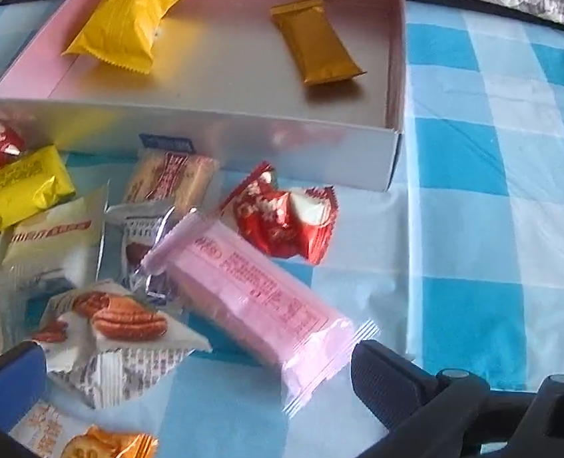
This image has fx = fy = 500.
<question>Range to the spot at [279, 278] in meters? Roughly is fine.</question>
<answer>0.22 meters</answer>
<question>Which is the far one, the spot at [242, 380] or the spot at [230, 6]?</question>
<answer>the spot at [230, 6]</answer>
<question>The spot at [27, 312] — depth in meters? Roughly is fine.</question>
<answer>0.23 meters</answer>
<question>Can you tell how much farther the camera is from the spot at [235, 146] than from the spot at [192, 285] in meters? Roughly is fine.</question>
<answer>0.06 meters</answer>
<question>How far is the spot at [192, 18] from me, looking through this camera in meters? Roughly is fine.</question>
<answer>0.38 meters</answer>
